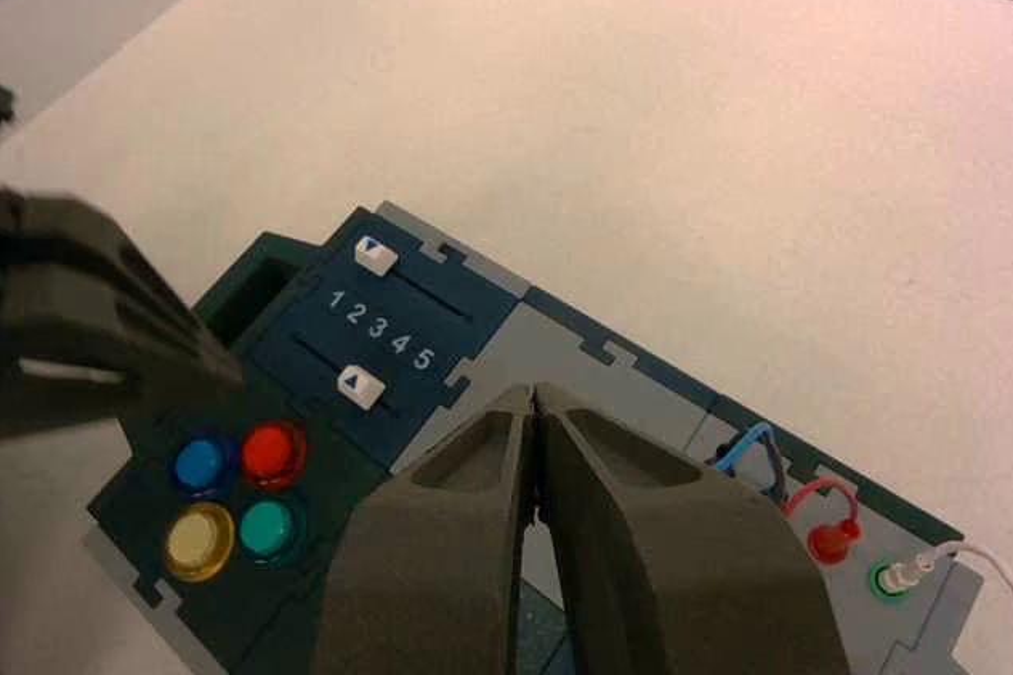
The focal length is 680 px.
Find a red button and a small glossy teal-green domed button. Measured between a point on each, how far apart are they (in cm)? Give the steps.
Red button: at (274, 443), depth ≈ 30.6 cm
Small glossy teal-green domed button: at (270, 521), depth ≈ 28.8 cm
Difference across the image ≈ 3.0 cm
Depth difference = 30.6 - 28.8 = 1.8 cm
Total distance = sqrt(difference across the image^2 + depth difference^2) = sqrt(3.0^2 + 1.8^2) = 3.5 cm
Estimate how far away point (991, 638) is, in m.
0.297
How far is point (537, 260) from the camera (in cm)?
43.1
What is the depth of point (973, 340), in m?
0.359
